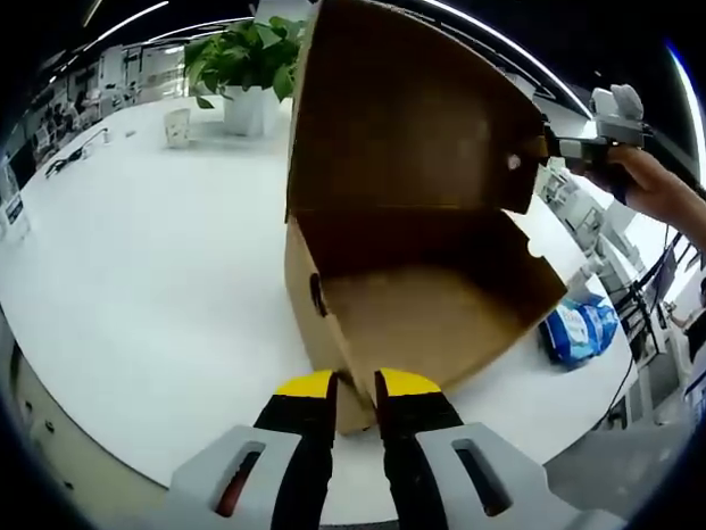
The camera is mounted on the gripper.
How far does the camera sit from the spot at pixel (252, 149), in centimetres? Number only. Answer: 42.3
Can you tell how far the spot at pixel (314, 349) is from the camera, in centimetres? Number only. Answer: 16.3
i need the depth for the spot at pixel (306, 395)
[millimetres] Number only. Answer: 85
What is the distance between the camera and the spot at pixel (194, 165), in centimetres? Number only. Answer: 34.8
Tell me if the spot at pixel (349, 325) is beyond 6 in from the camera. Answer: Yep
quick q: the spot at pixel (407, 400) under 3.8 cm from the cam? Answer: Nope
